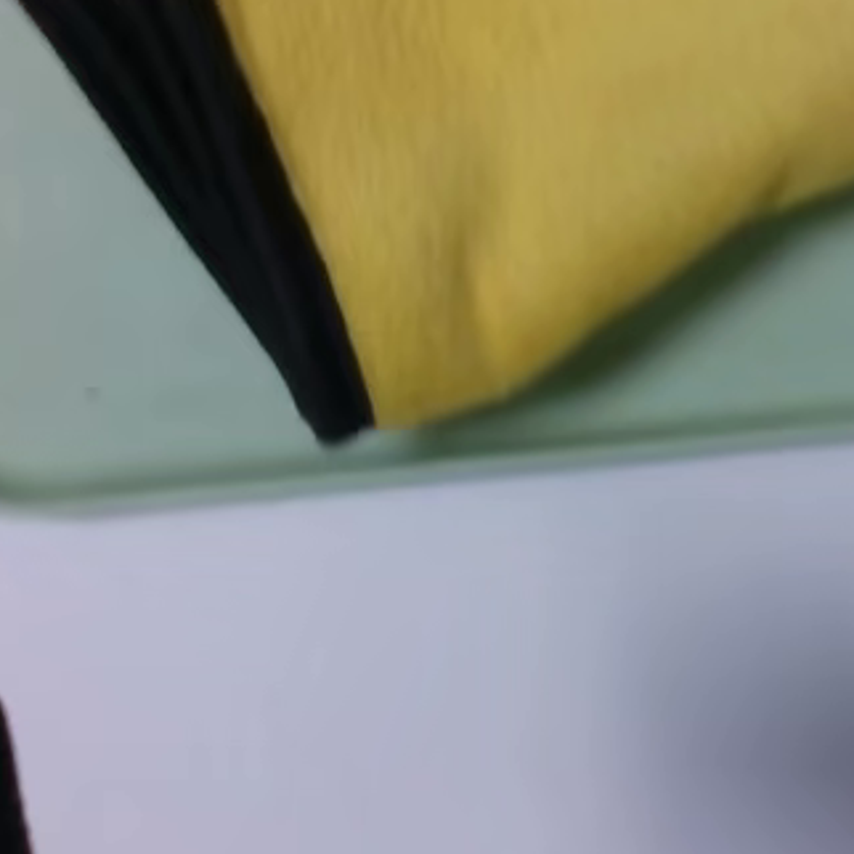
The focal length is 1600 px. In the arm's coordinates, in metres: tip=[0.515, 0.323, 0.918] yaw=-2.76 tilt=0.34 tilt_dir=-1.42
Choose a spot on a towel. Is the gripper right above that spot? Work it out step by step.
Towel: at (587, 43)
Going straight down, the gripper lands at: (559, 481)
Gap right in the image: about 0.003 m
Gap up in the image: about 0.078 m
Image right, in the arm's axes = (cos(yaw), sin(yaw)) = (cos(-2.76), sin(-2.76)) = (-0.928, -0.372)
Image up, in the arm's axes = (-sin(yaw), cos(yaw)) = (0.372, -0.928)
Move = gap right * image right + gap up * image up = 0.003 * (-0.928, -0.372) + 0.078 * (0.372, -0.928) = (0.026, -0.074) m
Target = tip + move = (0.515, 0.323) + (0.026, -0.074) = (0.541, 0.249) m
Length of the move = sqrt(0.026^2 + (-0.074)^2) = 0.078 m
Lined up (within 0.02 m)? 0.078 >= 0.02, so no
